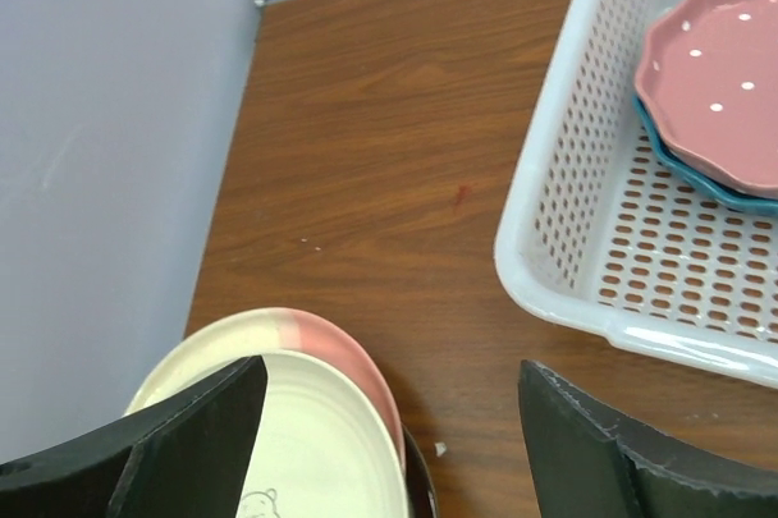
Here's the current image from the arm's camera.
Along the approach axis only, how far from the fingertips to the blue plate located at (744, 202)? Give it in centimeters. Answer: 14.9cm
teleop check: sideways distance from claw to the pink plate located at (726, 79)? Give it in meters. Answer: Right by 0.209m
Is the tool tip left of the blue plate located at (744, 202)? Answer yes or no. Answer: Yes
